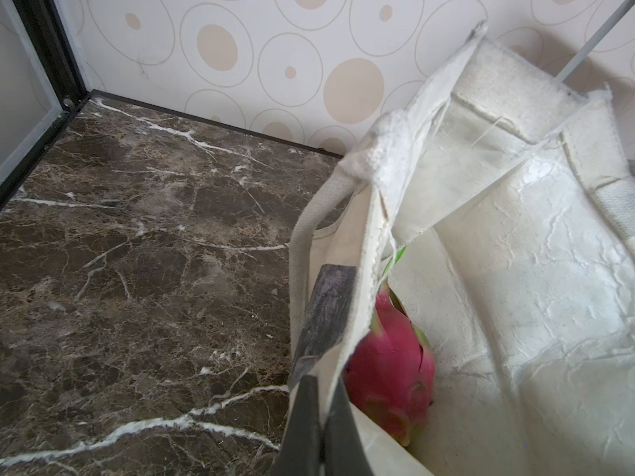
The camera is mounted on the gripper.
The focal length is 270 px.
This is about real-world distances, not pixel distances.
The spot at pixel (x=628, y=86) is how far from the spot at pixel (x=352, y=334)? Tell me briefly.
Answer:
Around 72.1 cm.
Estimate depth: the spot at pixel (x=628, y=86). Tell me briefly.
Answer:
I'd say 46.9 cm.
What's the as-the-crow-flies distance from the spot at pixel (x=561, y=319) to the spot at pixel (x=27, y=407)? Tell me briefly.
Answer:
Around 43.7 cm, point to point.
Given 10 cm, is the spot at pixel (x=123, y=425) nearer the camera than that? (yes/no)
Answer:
no
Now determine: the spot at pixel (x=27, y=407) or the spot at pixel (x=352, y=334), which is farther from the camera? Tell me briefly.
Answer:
I'd go with the spot at pixel (x=27, y=407).
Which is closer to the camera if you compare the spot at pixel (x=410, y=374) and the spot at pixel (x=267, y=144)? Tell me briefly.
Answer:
It's the spot at pixel (x=410, y=374).
